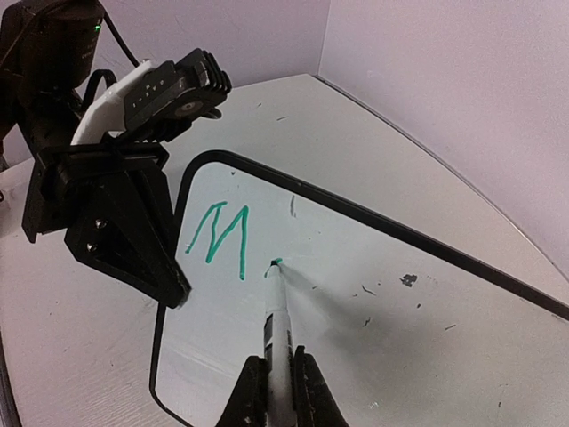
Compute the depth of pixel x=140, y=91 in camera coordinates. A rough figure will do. 11 cm.
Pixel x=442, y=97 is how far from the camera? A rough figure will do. 48 cm.
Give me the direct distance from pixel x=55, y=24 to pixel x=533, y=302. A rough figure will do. 27 cm.
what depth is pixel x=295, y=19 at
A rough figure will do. 59 cm.
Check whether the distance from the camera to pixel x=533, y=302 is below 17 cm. Yes.
